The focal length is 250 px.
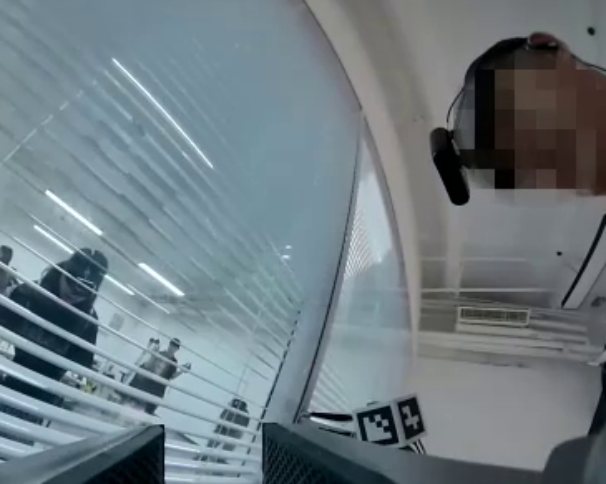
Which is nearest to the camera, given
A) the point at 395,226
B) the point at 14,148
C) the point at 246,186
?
the point at 14,148

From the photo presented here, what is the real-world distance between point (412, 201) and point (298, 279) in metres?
2.382

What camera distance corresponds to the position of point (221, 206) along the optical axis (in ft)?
0.927

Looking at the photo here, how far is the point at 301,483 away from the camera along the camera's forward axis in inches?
2.25

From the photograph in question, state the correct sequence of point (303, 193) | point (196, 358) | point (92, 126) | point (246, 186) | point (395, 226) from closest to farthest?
point (92, 126), point (196, 358), point (246, 186), point (303, 193), point (395, 226)

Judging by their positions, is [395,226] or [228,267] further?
[395,226]

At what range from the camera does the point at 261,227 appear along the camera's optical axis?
0.340 meters

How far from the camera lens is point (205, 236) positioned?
0.257 metres

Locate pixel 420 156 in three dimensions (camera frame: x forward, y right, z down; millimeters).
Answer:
(2171, 985, -716)

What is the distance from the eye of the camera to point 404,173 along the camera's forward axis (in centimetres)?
232.9

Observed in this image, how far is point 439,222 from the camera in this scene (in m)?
2.545

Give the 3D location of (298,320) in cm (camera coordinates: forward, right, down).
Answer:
(39.4, -0.4, 12.4)

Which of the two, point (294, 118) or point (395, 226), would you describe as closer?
point (294, 118)

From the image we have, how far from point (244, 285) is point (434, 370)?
3599 mm

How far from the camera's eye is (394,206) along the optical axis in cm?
136.5

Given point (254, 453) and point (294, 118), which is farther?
point (294, 118)

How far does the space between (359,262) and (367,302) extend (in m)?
0.160

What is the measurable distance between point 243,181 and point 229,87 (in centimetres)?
14.1

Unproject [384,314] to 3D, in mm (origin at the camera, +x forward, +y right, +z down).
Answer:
(1132, 374, 305)

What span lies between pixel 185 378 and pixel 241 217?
0.660 ft

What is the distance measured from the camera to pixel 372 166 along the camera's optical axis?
1.167 metres

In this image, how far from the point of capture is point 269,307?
33.8 cm

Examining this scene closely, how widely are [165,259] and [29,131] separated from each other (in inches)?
6.23
